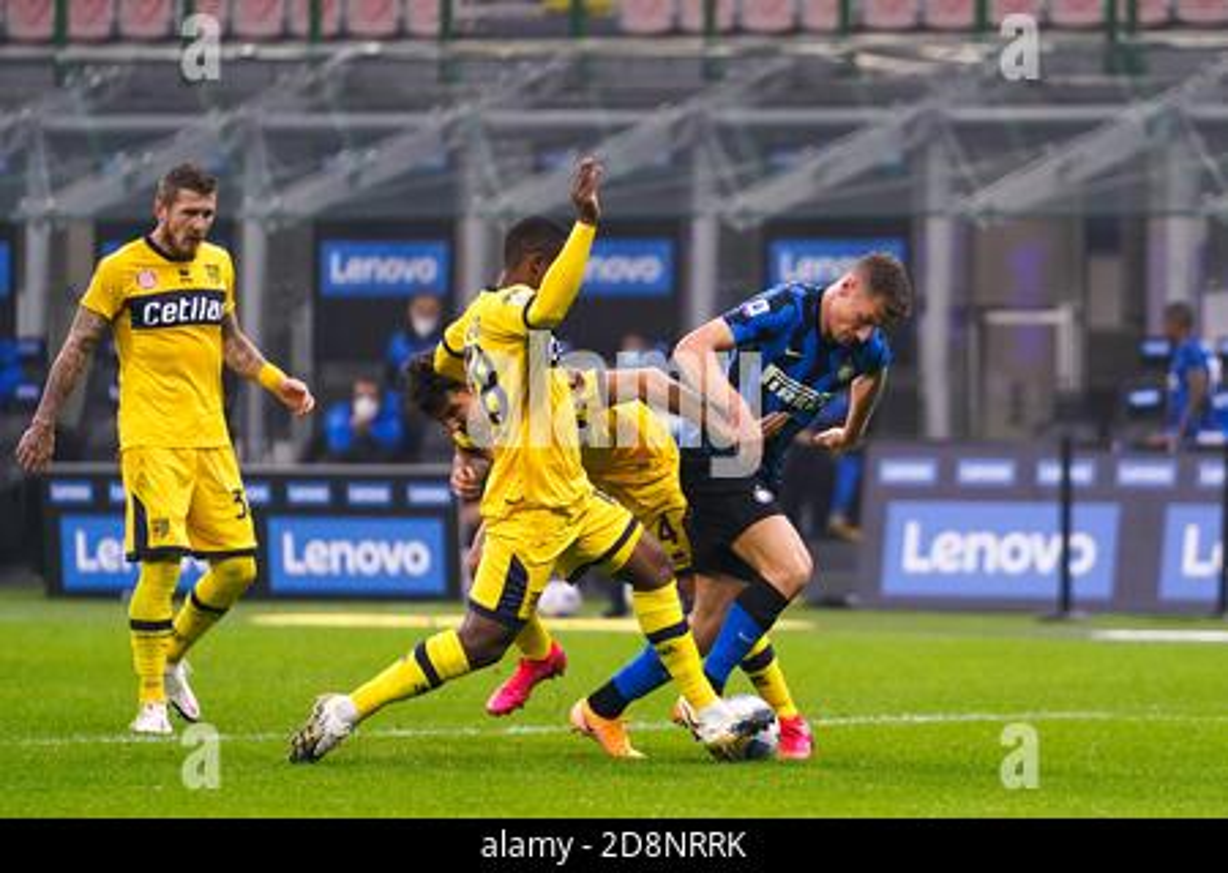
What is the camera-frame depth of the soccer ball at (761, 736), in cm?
1278.9
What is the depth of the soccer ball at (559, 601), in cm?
2353.1
